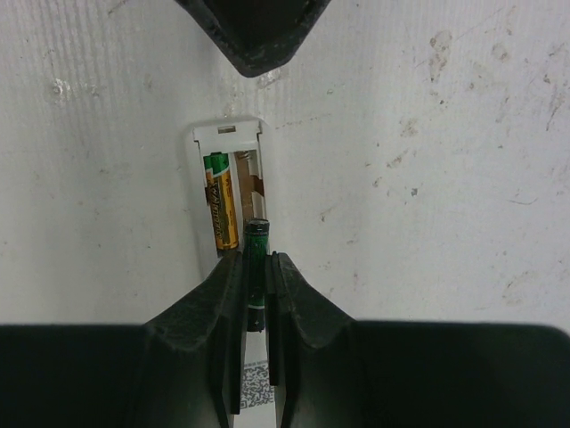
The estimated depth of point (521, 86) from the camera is 19.8 cm.
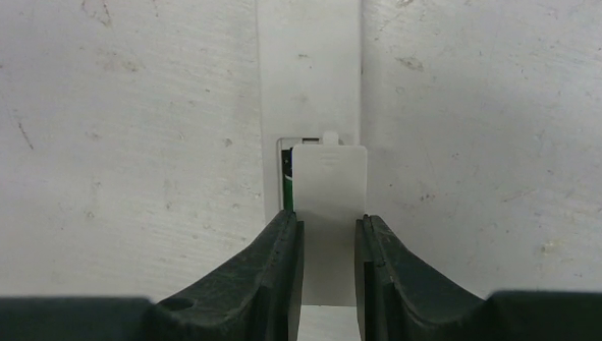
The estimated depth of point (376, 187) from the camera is 18.1 cm.
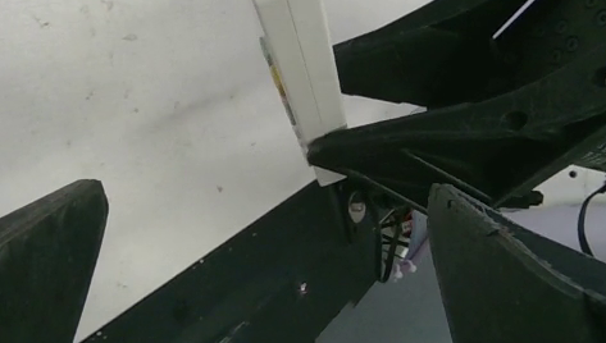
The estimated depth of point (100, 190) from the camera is 14.3 cm.
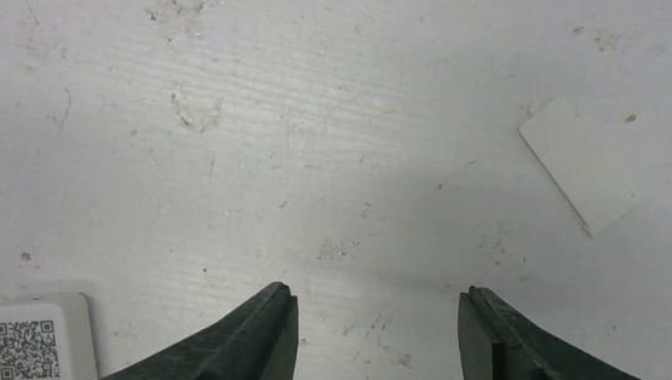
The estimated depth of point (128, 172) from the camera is 24.5 cm.
